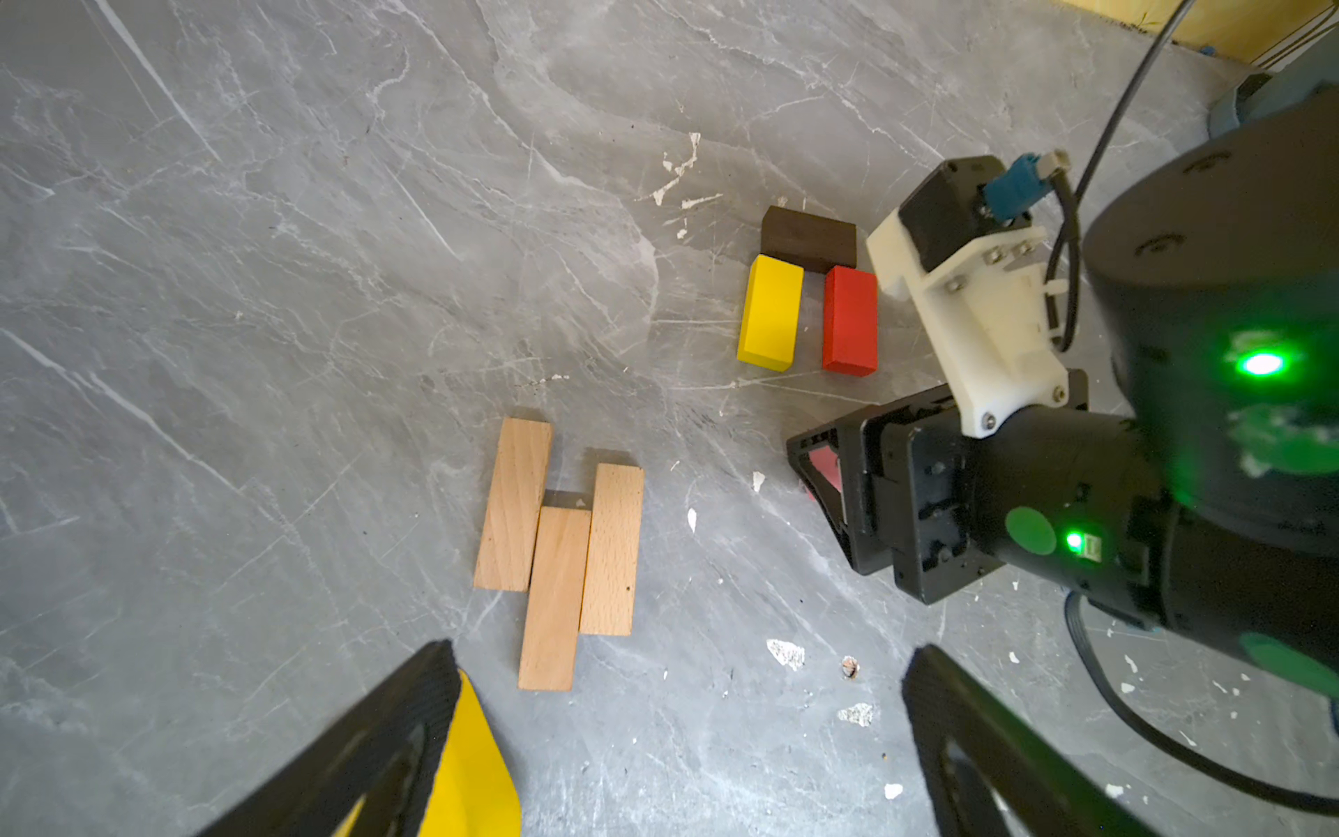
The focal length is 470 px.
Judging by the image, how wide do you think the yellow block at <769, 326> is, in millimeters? 32
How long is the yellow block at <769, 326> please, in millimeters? 63
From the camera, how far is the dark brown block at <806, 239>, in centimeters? 29.1
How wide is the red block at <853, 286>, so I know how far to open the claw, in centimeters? 3.3
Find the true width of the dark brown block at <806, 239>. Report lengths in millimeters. 34
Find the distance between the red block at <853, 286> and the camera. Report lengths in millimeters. 290
